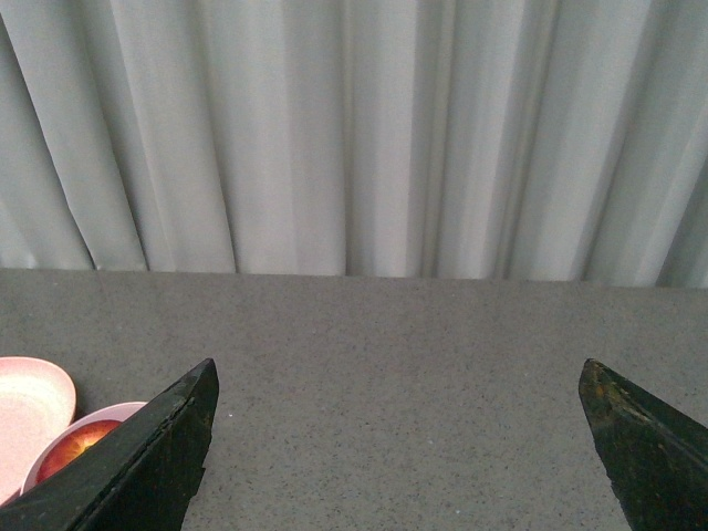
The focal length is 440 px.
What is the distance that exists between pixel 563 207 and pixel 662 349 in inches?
9.05

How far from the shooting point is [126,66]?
52.2 cm

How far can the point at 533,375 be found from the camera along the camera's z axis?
505 millimetres

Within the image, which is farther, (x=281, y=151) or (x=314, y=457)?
(x=281, y=151)

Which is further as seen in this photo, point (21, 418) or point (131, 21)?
point (131, 21)

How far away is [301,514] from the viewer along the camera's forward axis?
36.8cm

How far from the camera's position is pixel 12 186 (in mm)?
636

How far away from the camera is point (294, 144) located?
0.584 meters

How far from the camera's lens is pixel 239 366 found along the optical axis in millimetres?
520

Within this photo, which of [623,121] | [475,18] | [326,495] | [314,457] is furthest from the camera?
[623,121]

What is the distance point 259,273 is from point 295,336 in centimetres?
17.4

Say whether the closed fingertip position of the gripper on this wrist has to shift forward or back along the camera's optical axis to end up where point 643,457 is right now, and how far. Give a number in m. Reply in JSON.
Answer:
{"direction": "back", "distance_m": 0.020}

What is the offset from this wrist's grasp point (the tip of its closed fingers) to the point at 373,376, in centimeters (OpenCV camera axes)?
(1.4, 9.9, 40.5)

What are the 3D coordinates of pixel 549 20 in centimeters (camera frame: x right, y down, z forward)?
(24.4, -31.4, 54.7)

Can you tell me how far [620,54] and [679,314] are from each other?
35.9 centimetres

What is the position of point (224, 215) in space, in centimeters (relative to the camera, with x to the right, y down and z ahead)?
(-19.5, -8.3, 65.7)

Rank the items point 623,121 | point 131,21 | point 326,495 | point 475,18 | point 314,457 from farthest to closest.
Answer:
point 623,121 > point 475,18 > point 131,21 > point 314,457 > point 326,495

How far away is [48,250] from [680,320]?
0.947 metres

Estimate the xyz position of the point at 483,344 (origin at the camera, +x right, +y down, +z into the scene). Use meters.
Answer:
(0.163, 0.093, 0.553)

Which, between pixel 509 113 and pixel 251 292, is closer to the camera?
pixel 509 113

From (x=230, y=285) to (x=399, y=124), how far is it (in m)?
0.341

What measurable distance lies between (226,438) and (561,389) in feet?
1.189

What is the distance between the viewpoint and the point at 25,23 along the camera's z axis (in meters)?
0.504

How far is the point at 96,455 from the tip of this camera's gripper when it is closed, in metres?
0.058

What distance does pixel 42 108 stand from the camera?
21.78 inches

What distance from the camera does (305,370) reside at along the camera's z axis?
51.5cm

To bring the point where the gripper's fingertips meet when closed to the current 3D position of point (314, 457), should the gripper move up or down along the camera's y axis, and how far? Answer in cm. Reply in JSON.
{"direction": "down", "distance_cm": 15.4}
